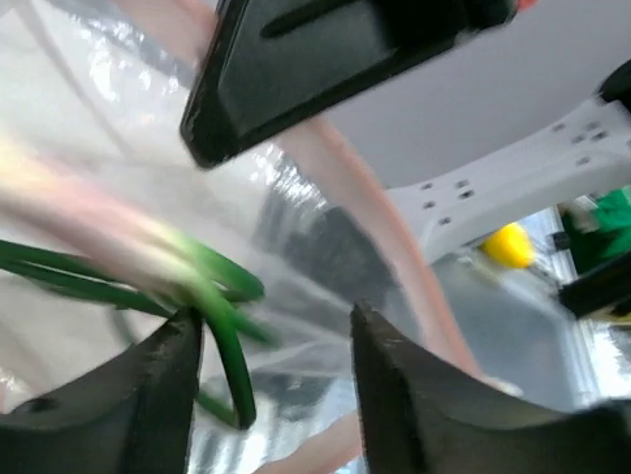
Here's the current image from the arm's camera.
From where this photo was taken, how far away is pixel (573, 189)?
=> about 38.9 cm
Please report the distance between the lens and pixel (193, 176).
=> about 54.6 cm
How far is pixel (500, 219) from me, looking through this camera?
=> about 40.4 cm
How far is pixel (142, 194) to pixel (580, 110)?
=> about 39.1 cm
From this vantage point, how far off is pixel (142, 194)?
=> about 49.3 cm
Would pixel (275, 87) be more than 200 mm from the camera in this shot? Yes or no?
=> no
